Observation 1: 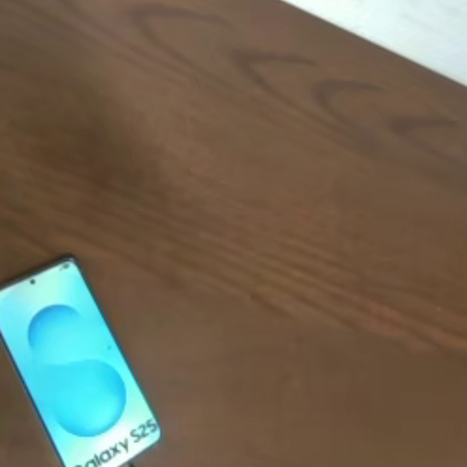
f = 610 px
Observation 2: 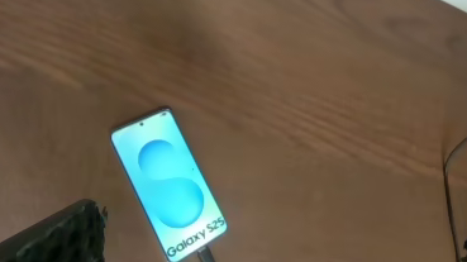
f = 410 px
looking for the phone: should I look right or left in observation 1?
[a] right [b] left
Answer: [b] left
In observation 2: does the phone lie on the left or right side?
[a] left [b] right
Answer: [a] left
